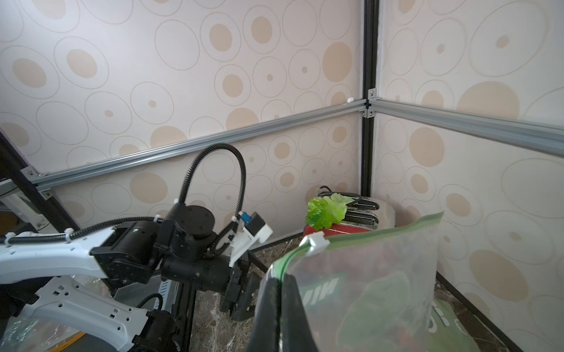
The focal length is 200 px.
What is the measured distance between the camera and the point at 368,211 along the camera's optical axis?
1.814 feet

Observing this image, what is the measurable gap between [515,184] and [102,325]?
33.44 inches

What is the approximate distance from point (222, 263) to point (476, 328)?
1.951ft

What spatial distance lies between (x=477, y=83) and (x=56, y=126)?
981mm

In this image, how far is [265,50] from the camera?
0.561 meters

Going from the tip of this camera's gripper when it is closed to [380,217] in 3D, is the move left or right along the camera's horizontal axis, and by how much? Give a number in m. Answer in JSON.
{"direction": "right", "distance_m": 0.265}

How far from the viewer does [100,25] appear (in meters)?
0.457

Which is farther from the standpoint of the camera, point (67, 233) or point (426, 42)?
point (426, 42)

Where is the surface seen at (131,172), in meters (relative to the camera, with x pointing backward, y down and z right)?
(-0.600, -0.006, -0.456)

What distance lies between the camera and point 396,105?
55.3 cm

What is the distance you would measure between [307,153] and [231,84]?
333 millimetres

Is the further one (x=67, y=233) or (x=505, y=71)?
(x=505, y=71)

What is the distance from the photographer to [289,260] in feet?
0.322

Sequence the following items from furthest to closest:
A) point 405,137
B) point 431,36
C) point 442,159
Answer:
point 405,137
point 442,159
point 431,36

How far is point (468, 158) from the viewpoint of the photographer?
0.448 meters

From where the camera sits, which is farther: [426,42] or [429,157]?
[429,157]

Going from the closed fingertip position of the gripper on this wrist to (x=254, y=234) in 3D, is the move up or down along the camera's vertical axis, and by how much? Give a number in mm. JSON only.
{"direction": "down", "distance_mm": 49}

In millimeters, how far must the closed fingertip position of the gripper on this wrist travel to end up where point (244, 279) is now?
273

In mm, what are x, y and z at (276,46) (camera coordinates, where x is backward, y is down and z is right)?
(-563, -343, -14)

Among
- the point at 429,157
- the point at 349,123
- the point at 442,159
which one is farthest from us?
the point at 349,123

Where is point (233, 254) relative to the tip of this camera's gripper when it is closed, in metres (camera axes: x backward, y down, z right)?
(-0.244, 0.077, -0.082)

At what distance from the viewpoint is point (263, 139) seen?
0.661m

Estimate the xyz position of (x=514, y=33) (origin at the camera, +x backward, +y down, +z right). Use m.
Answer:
(-0.325, -0.218, 0.386)

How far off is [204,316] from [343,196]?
53.6cm

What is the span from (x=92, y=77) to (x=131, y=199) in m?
0.332

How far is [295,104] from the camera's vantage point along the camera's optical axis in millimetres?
643

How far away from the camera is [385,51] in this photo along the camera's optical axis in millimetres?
584
